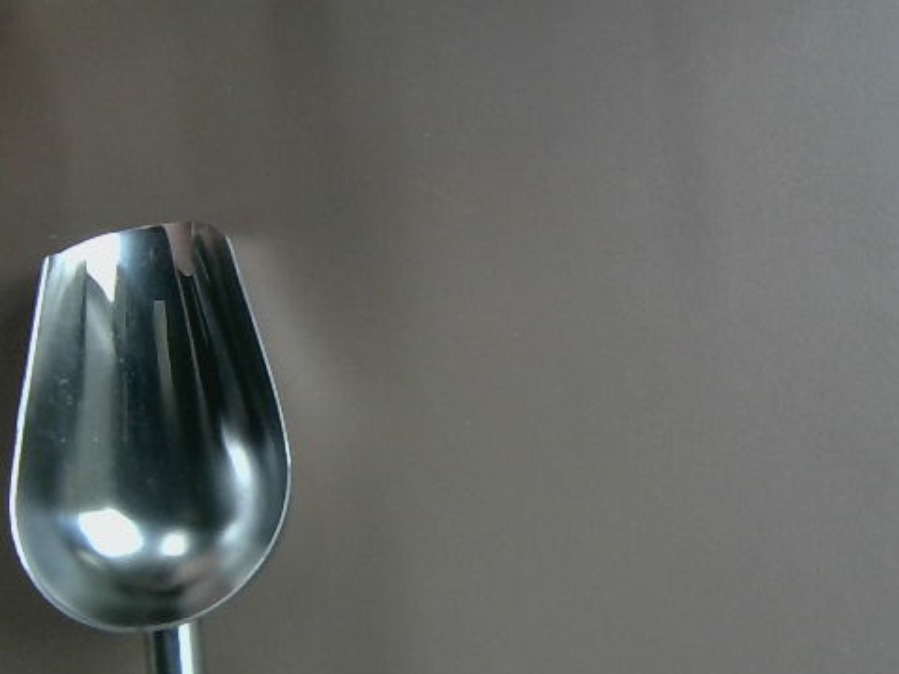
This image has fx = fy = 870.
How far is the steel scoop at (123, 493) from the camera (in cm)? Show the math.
Physical size ≈ 9.8 cm
Opposite edges: (10, 481), (286, 512)
Size in pixels = √((286 - 10)² + (512 - 481)²) = 278 px
Depth = focal length · physical size / size in pixels = 870 · 9.8 / 278 = 30.7 cm
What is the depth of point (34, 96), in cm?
33.7
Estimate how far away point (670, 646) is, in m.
0.340
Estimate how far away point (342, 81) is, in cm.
33.9
